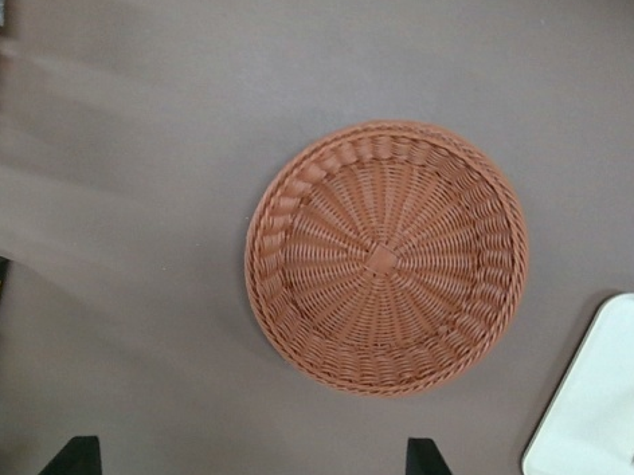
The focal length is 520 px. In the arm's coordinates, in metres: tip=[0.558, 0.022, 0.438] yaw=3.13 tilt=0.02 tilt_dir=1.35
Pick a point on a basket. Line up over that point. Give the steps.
Basket: pixel (387, 256)
Where the gripper would land: (285, 255)
Error right in the picture ≈ 0.114 m
Error up in the picture ≈ -0.004 m
Picture right, in the arm's axes = (cos(yaw), sin(yaw)) = (cos(3.13), sin(3.13)) = (-1.000, 0.012)
Picture up, in the arm's axes = (-sin(yaw), cos(yaw)) = (-0.012, -1.000)
Move = error right × picture right + error up × picture up = 0.114 × (-1.000, 0.012) + (-0.004) × (-0.012, -1.000) = (-0.114, 0.005) m
Target = tip + move = (0.558, 0.022) + (-0.114, 0.005) = (0.444, 0.027) m
Length of the move = √((-0.114)² + 0.005²) = 0.114 m
Lined up to begin with (within 0.02 m)? 0.114 ≥ 0.02, so no
